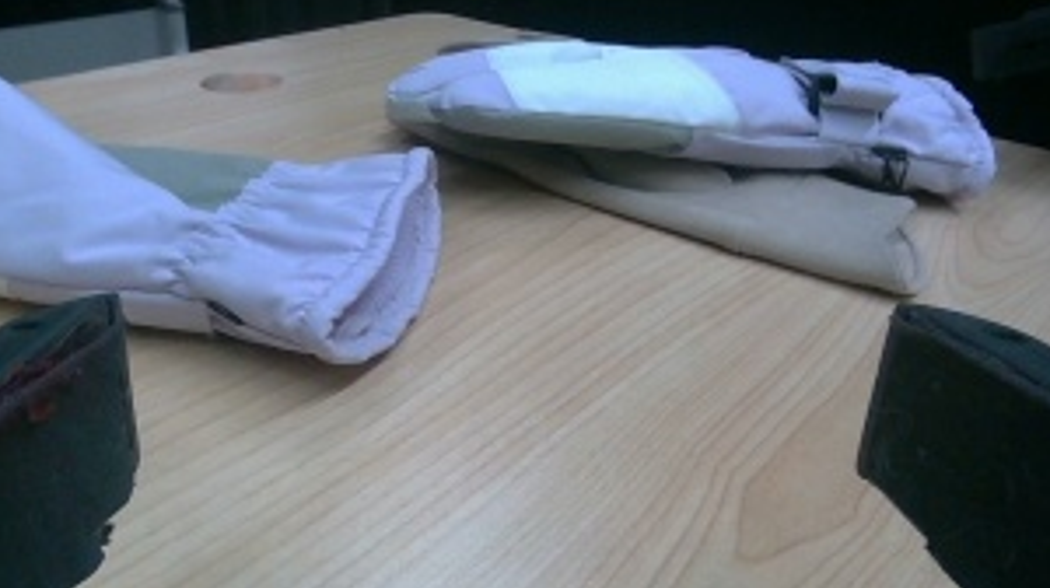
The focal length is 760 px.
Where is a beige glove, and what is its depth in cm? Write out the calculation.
Position in the image: (754, 211)
Edge pixels: (437, 130), (915, 249)
Size in pixels = √((915 - 437)² + (249 - 130)²) = 493 px
Actual size ≈ 20.2 cm
Distance = focal length · actual size / size in pixels = 760 · 20.2 / 493 = 31.1 cm
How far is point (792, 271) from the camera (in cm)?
27.8
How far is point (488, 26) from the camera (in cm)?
62.9
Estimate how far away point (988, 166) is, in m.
0.315
